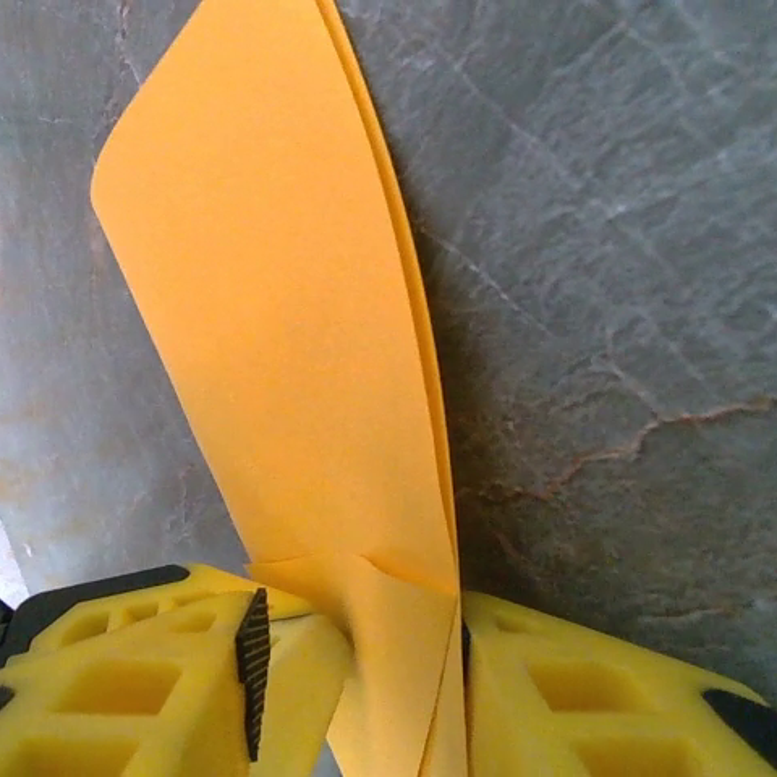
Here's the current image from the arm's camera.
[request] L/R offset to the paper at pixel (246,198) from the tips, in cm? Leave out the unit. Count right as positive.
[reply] -1.9
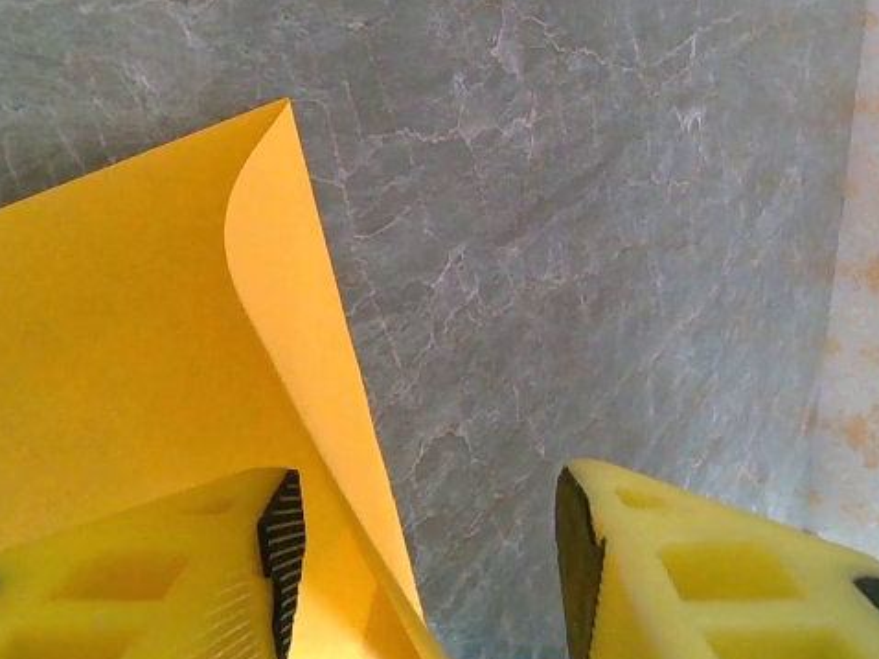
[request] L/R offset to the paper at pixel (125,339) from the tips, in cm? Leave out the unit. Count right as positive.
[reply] -4.6
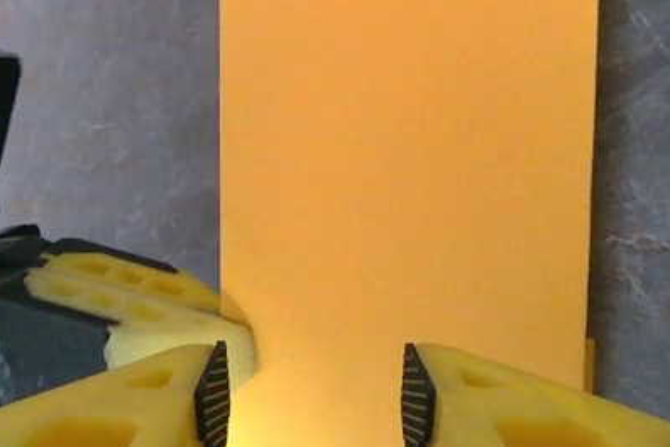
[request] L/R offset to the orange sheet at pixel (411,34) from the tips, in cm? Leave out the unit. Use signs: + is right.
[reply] +2.2
